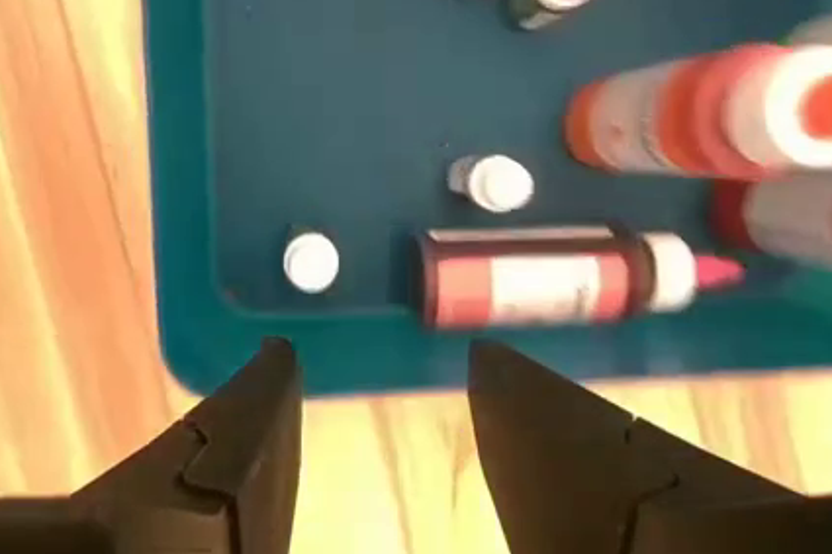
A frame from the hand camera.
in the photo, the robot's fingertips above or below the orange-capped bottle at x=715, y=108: Below
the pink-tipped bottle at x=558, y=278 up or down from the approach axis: Down
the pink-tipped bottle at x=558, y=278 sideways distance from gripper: Right 0.068 m
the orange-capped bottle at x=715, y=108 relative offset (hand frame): Right 0.091 m, up 0.033 m, forward 0.070 m
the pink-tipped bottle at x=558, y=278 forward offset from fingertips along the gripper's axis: 0.100 m
